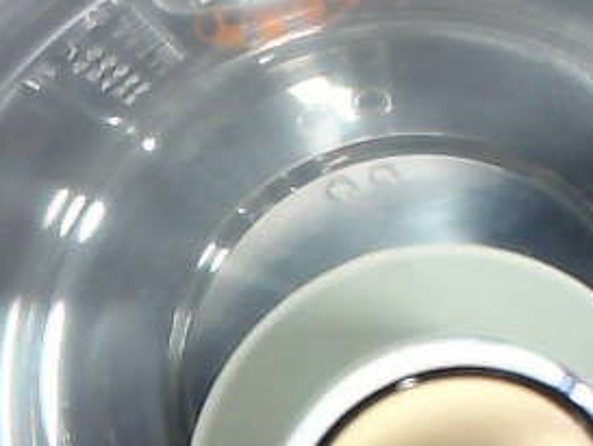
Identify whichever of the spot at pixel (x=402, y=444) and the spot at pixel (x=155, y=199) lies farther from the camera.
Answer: the spot at pixel (x=155, y=199)
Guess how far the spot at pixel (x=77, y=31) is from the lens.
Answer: 19.6 centimeters
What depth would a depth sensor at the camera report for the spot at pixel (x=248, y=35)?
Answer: 21.7 centimeters
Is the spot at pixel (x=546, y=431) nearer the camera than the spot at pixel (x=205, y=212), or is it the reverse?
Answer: the spot at pixel (x=546, y=431)
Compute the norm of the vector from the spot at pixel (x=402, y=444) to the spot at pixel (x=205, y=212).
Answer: 16.5 centimeters
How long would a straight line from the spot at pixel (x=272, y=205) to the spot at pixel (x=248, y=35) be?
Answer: 6.8 centimeters
